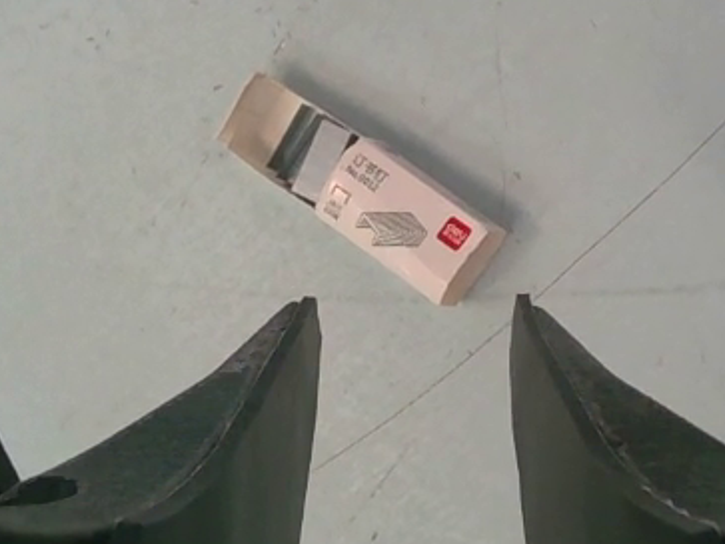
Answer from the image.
### Does the small box near (362, 191) measure less than 80 millimeters from side to side?
Yes.

### How far does the small box near (362, 191) lie from the point of view of this shot (mm)?
Around 274 millimeters.

